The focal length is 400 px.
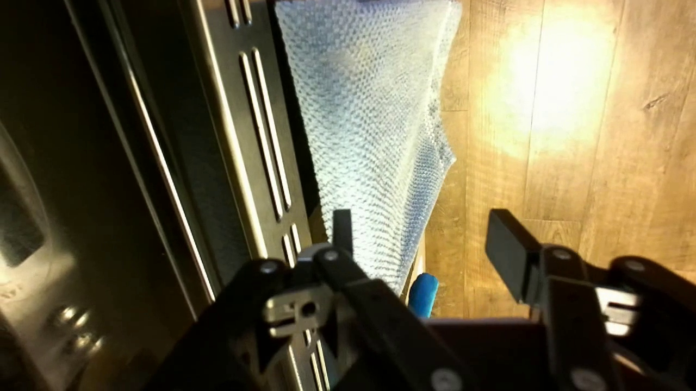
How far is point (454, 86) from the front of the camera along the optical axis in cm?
98.0

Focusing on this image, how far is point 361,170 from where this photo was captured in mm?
232

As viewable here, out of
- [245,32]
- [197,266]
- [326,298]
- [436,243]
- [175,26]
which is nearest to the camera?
[326,298]

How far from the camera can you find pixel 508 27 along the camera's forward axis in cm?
88.8

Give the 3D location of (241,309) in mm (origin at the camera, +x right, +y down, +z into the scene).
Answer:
(-26, 28, 98)

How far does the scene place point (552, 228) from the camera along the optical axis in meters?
1.073

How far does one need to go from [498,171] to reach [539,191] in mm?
114

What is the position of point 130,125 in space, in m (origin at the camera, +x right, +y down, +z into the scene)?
(-0.091, -0.029, 0.167)

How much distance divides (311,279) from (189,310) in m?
0.134

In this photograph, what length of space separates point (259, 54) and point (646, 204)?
107.8 cm

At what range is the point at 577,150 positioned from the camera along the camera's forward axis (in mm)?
964

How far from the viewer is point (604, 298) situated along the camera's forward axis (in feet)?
0.376

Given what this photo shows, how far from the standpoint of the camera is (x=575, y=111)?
3.041 feet

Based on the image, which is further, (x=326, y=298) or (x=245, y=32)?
(x=245, y=32)

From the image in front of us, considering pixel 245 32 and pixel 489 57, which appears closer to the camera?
pixel 245 32

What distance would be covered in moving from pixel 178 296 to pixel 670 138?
3.527 ft

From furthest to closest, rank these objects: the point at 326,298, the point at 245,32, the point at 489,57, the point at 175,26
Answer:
the point at 489,57, the point at 245,32, the point at 175,26, the point at 326,298

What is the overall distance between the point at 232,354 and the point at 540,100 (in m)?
1.008

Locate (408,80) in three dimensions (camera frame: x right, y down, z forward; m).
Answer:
(0.046, -0.092, 0.314)

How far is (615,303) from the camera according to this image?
0.115 metres

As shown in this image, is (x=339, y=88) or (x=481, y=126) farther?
(x=481, y=126)

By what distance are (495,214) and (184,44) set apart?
0.153 meters

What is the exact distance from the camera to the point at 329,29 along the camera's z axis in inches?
7.59
